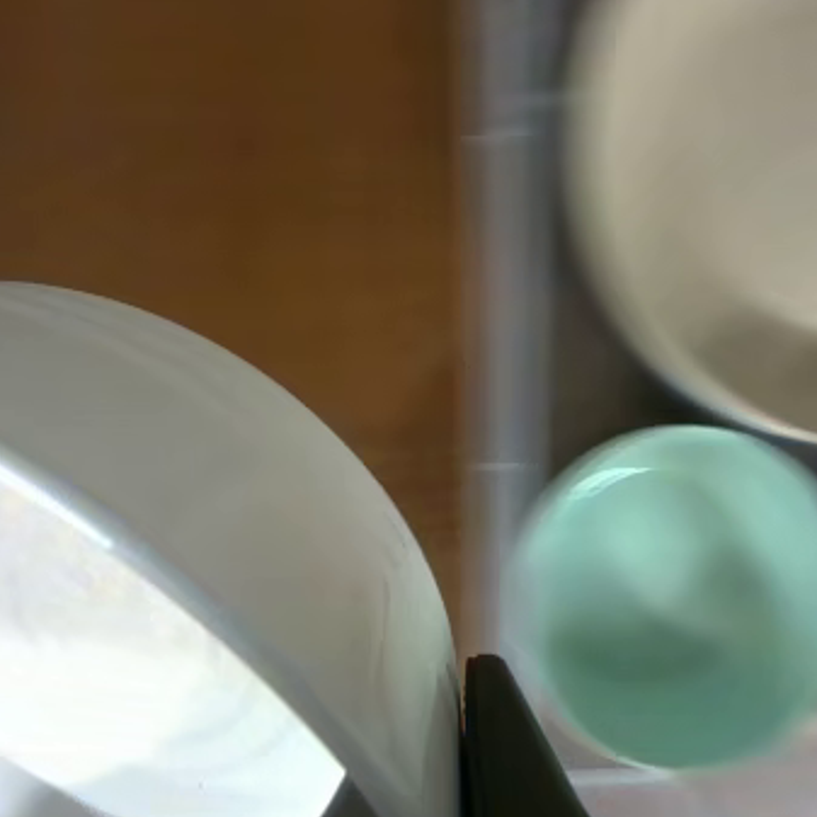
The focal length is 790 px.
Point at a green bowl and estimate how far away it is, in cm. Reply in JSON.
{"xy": [689, 575], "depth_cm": 33.0}
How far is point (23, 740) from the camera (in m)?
0.13
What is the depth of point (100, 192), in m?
0.32
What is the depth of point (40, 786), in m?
0.13
